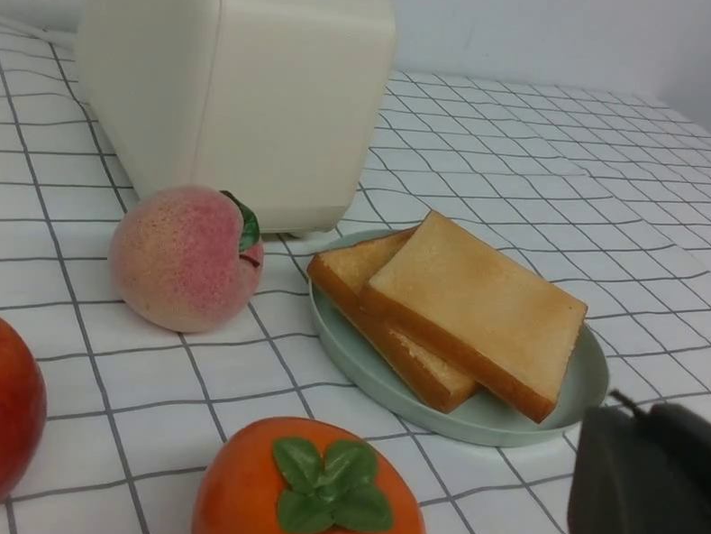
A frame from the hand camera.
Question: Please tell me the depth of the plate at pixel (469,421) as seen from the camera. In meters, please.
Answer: 0.446m

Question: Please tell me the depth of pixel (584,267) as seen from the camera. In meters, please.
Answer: 0.668m

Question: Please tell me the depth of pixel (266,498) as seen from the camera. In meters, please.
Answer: 0.284m

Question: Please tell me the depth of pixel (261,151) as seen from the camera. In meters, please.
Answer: 0.458m

